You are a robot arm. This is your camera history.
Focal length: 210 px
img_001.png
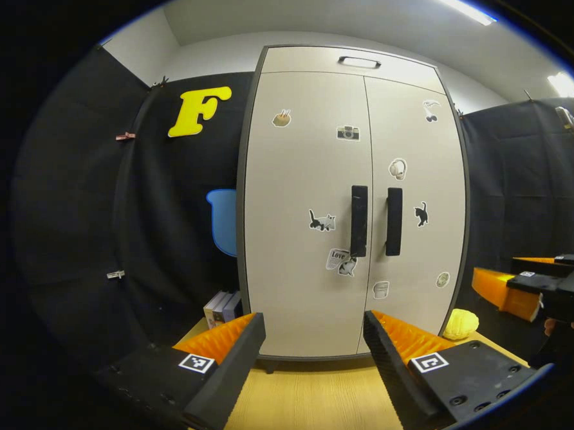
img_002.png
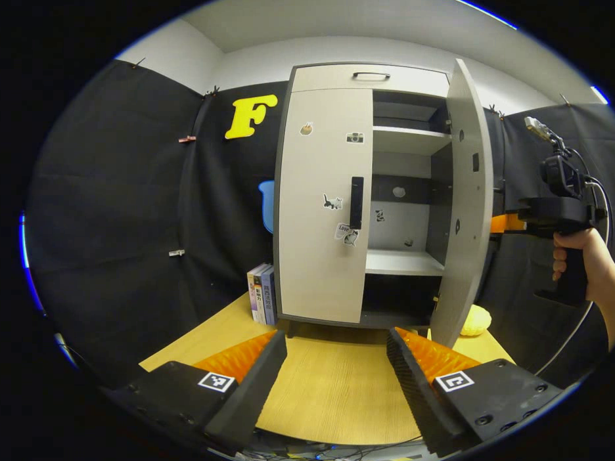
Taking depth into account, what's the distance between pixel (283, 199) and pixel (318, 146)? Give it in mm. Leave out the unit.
197
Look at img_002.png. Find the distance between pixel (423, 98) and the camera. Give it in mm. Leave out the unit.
457
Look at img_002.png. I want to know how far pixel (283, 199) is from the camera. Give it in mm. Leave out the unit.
583
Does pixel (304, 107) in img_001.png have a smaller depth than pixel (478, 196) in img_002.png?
No
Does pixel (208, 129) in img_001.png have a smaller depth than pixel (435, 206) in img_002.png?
No
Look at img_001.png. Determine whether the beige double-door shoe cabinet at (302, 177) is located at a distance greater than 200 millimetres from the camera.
Yes
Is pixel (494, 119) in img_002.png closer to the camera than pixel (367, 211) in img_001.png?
No
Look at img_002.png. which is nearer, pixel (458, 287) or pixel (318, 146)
pixel (458, 287)
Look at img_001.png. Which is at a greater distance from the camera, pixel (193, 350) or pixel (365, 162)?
pixel (365, 162)
